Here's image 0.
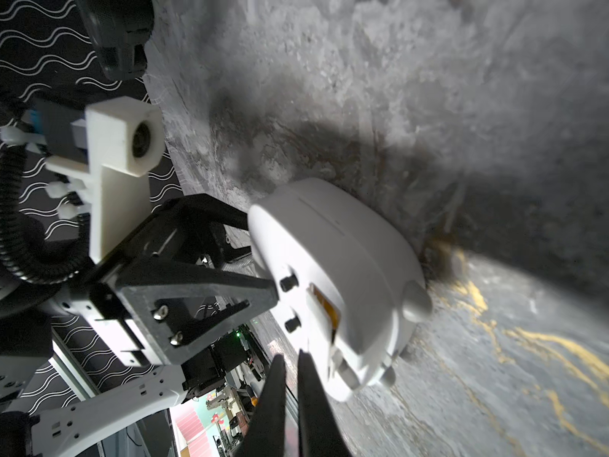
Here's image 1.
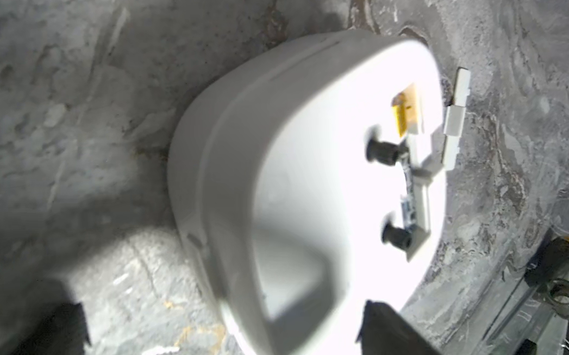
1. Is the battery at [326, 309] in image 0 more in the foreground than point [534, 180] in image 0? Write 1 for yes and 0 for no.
0
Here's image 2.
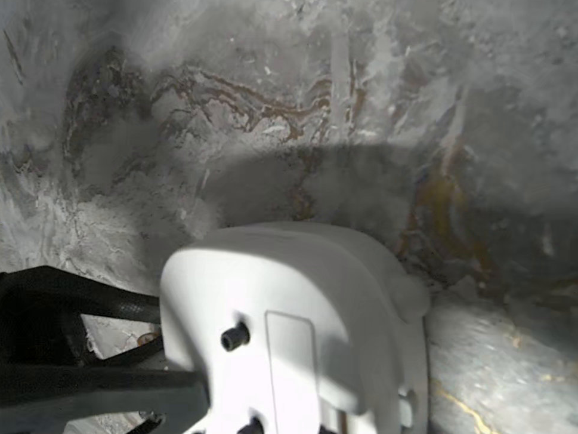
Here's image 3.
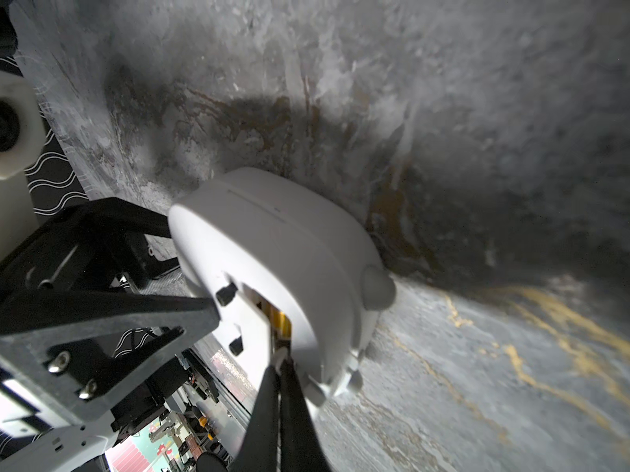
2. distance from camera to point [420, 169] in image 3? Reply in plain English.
7.6 centimeters, roughly.
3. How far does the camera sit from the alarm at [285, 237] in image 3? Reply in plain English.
Close to 8.1 centimeters.
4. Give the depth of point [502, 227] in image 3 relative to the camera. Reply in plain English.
It's 7.1 centimeters away.
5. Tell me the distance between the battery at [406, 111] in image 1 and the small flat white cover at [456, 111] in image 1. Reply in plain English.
13.3 centimeters
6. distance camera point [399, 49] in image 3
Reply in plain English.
Looks like 6.6 centimeters.
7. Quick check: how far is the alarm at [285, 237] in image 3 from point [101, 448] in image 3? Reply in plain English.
Somewhere around 49.2 centimeters.
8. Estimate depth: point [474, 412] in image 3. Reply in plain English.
Looks like 10.5 centimeters.
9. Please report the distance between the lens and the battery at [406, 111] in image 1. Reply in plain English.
11.3 centimeters or so.
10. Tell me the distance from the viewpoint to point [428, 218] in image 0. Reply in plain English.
It's 9.5 centimeters away.
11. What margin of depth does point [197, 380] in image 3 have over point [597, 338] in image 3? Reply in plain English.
Just about 39.6 centimeters.
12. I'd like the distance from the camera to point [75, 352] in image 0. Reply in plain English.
Around 62.6 centimeters.
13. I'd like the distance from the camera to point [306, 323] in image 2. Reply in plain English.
10.3 centimeters, roughly.
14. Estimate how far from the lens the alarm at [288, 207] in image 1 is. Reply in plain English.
Roughly 8.5 centimeters from the viewpoint.
